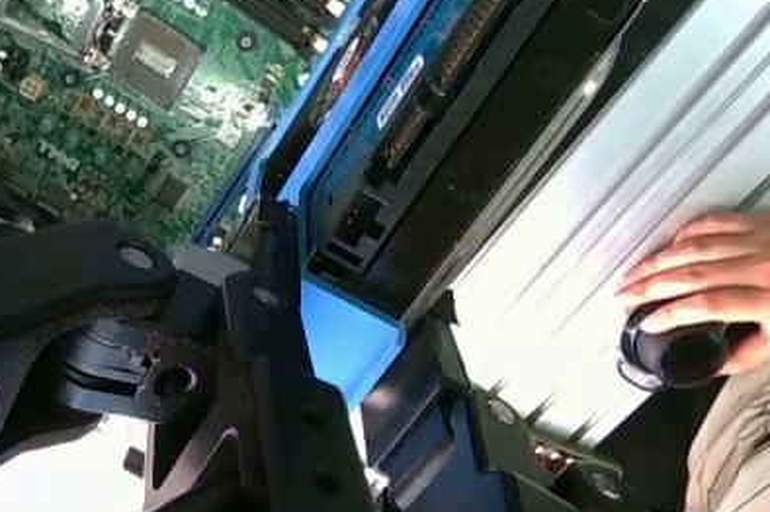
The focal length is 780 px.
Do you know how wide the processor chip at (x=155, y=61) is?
approx. 4.1 cm
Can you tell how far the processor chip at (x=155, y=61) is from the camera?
approx. 44.2 cm
